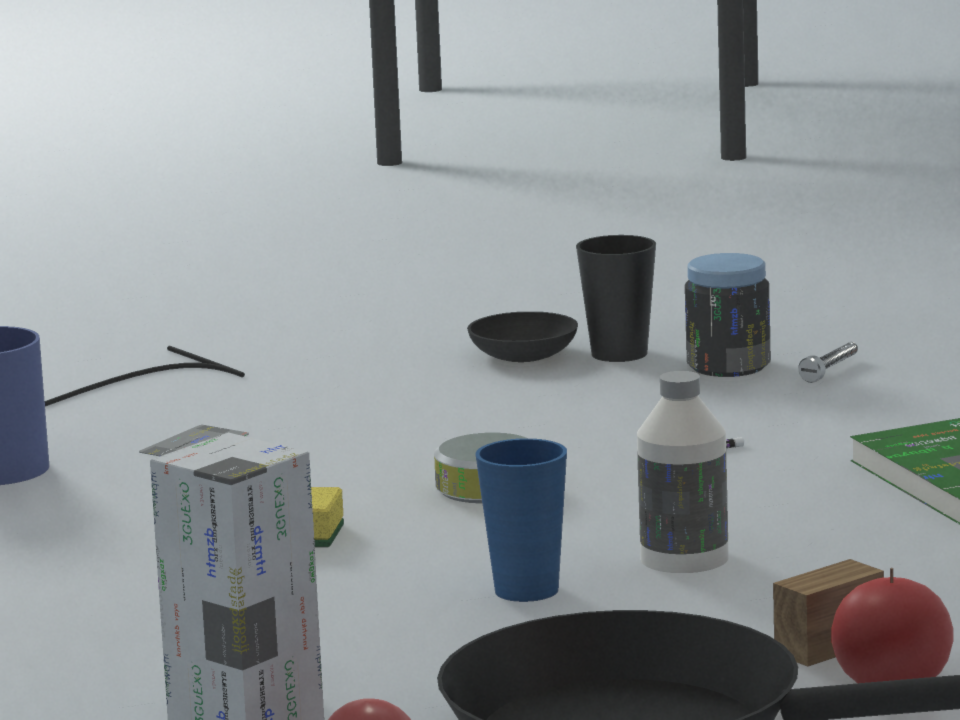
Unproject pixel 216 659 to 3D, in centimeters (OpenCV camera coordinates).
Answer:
(-17.1, 19.4, 241.8)

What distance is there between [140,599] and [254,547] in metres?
0.415

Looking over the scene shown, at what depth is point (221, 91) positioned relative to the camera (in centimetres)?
453.2

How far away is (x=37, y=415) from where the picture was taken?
3.080 meters

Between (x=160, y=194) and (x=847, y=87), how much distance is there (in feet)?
2.878

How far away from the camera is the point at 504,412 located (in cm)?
320.9

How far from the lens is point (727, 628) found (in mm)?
2560

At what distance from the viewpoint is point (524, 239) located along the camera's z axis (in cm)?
377.9

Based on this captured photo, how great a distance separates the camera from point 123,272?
3718mm

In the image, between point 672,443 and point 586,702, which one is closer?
point 586,702

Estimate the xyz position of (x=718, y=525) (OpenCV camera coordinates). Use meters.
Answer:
(0.179, 0.124, 2.797)

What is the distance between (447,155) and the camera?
415.3 centimetres

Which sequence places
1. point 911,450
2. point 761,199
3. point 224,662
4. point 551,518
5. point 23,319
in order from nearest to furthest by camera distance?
point 224,662
point 551,518
point 911,450
point 23,319
point 761,199

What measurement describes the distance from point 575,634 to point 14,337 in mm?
730

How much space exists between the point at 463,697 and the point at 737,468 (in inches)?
23.24

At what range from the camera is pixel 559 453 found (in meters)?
2.754

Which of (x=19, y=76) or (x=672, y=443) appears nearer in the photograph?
(x=672, y=443)
